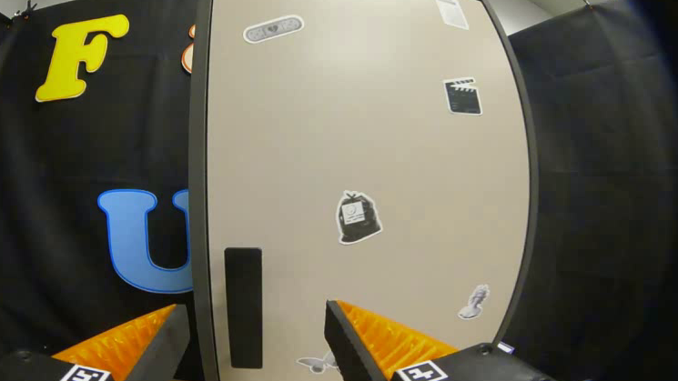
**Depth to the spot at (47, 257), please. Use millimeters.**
459

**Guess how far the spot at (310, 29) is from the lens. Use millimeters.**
249

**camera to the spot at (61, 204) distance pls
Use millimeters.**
492

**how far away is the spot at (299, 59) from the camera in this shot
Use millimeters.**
247

